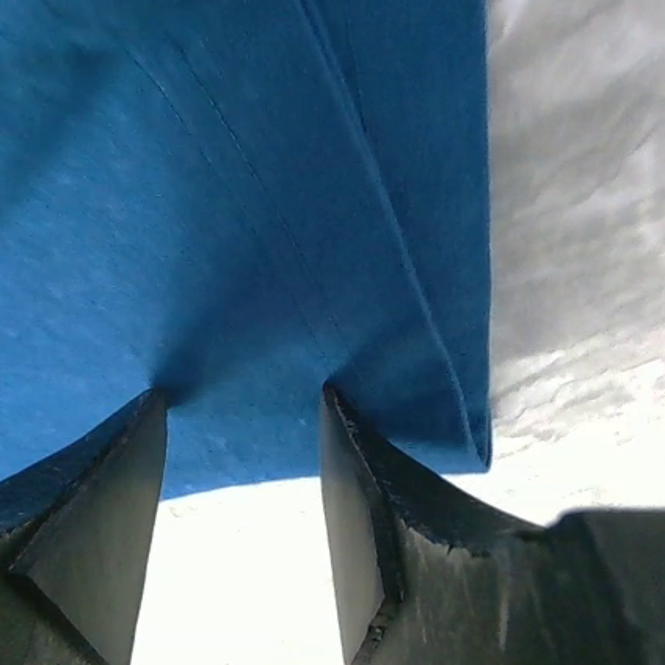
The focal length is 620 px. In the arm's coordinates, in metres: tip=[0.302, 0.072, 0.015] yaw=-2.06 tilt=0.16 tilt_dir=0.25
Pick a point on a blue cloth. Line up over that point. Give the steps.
Blue cloth: at (55, 185)
Spot straight below the gripper: (240, 401)
Gap right in the image ~ -0.033 m
Gap up in the image ~ 0.057 m
Image right, in the arm's axes = (cos(yaw), sin(yaw)) = (cos(-2.06), sin(-2.06)) = (-0.470, -0.883)
Image up, in the arm's axes = (-sin(yaw), cos(yaw)) = (0.883, -0.470)
Move = gap right * image right + gap up * image up = -0.033 * (-0.470, -0.883) + 0.057 * (0.883, -0.470) = (0.066, 0.002) m
Target = tip + move = (0.302, 0.072) + (0.066, 0.002) = (0.368, 0.074) m
Length of the move = sqrt(0.066**2 + 0.002**2) = 0.066 m
Lined up to begin with (within 0.02 m)? 0.066 >= 0.02, so no
